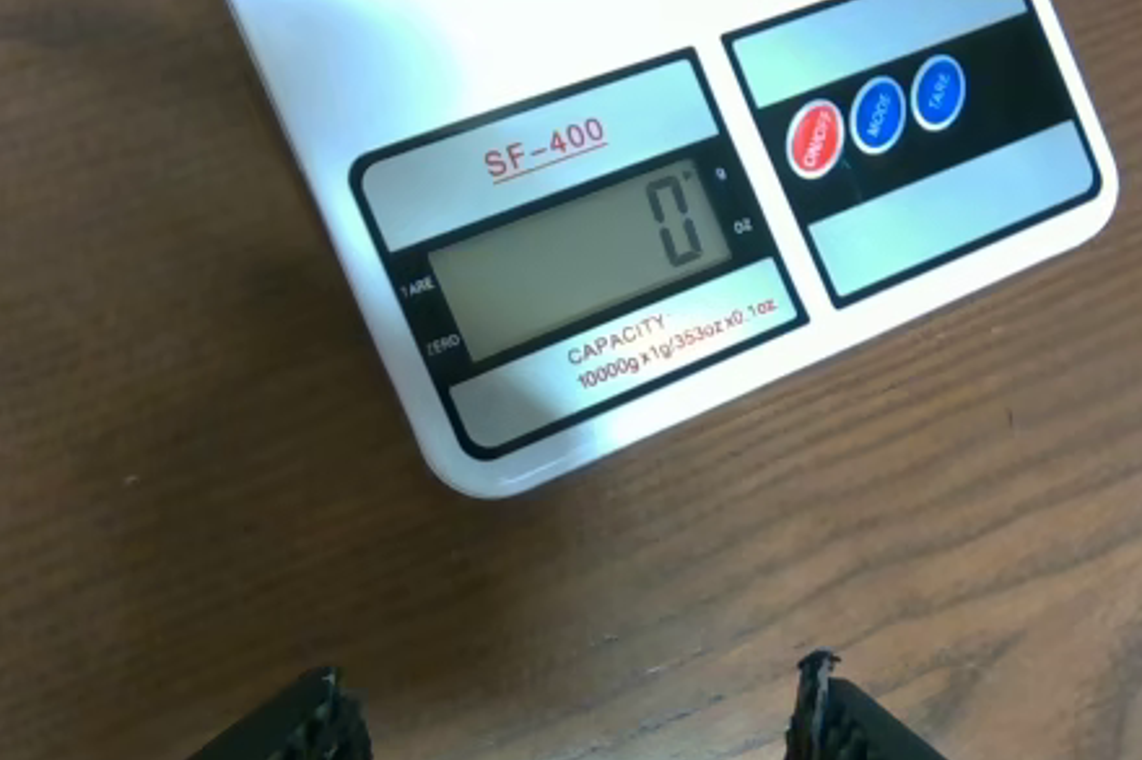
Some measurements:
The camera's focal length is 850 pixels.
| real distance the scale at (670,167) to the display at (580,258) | 1.0 inches |
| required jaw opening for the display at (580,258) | 0.8 inches |
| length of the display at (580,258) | 2.0 inches |
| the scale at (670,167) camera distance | 6.0 inches |
